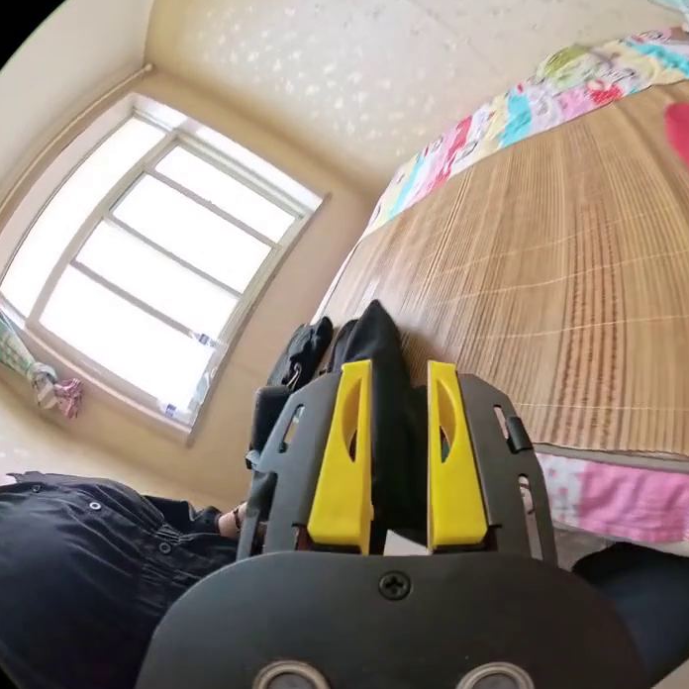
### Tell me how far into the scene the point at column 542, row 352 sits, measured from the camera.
Roughly 10.5 in.

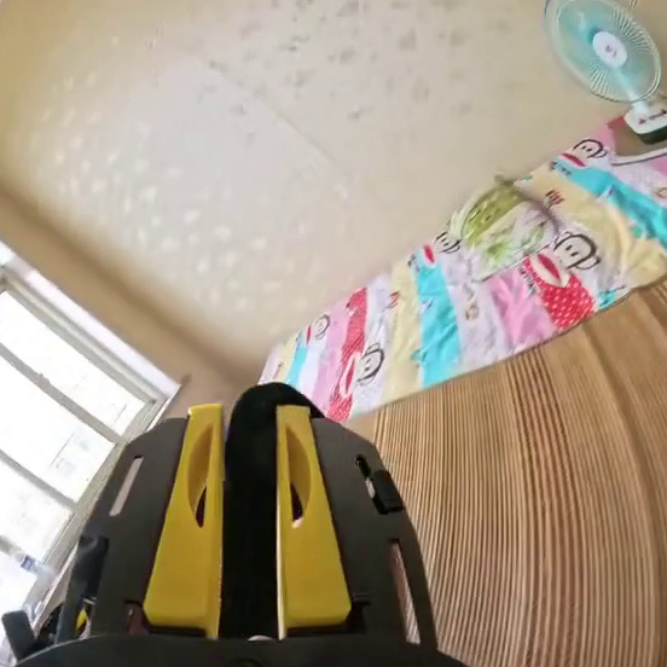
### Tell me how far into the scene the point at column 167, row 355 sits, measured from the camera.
Roughly 72.8 in.

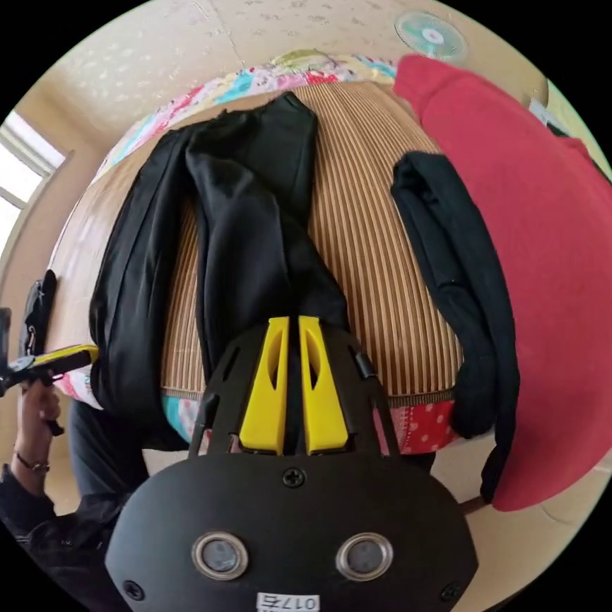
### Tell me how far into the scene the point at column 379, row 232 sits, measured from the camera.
Roughly 7.9 in.

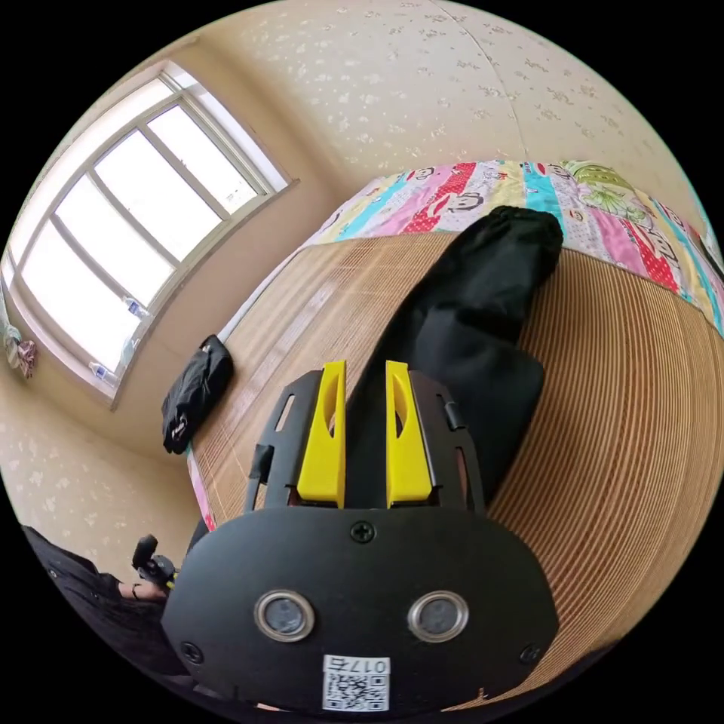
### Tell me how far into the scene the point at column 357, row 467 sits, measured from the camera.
Roughly 9.8 in.

